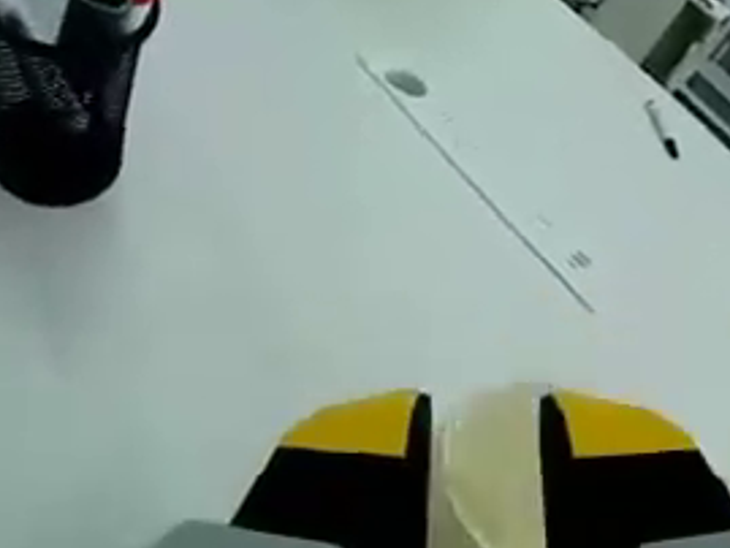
Input: Which of the point at x=12, y=20 and the point at x=191, y=85 is at the front, depth-wise?
Output: The point at x=12, y=20
Input: Work out how far the point at x=386, y=299 is from the camera's viewpoint.
Output: 32.2 centimeters
Input: hey which is further back, the point at x=166, y=23 or the point at x=202, y=381
Output: The point at x=166, y=23
Input: Let me know the depth of the point at x=107, y=413.
Output: 22.0 centimeters
Input: Find the distance between the point at x=500, y=264 and the camera.
Output: 37.9 centimeters
